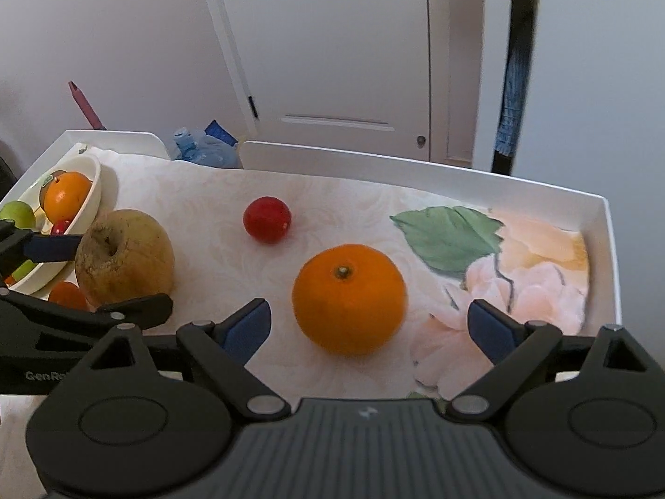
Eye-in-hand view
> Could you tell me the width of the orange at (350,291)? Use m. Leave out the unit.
0.056
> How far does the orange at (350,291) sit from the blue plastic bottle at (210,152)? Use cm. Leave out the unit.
96.0
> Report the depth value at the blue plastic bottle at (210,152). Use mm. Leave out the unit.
960
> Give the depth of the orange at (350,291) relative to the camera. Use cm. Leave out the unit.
15.6
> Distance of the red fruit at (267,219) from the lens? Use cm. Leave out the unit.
22.0
